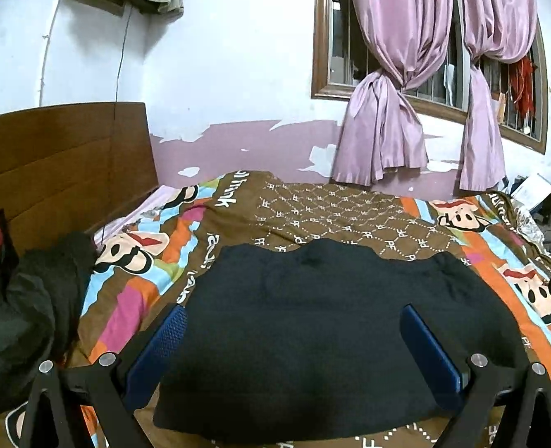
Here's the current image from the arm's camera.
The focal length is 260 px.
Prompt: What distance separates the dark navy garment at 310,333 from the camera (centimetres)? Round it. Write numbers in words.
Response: twenty-five centimetres

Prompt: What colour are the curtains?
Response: Pale purple or mauve

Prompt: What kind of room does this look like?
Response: It looks like a bedroom.

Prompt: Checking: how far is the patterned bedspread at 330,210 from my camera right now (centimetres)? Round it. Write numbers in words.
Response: ninety-five centimetres

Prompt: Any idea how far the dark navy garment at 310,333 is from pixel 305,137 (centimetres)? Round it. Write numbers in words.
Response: one hundred ten centimetres

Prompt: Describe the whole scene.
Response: A dark piece of clothing is laid out on a bed with a colourful patterned cover, with gripper fingers visible at the lower left and lower right. Behind the bed is a wall with patchy paint and a window with tied-back curtains. A brown headboard or panel and a dark bag-like item are on the left.

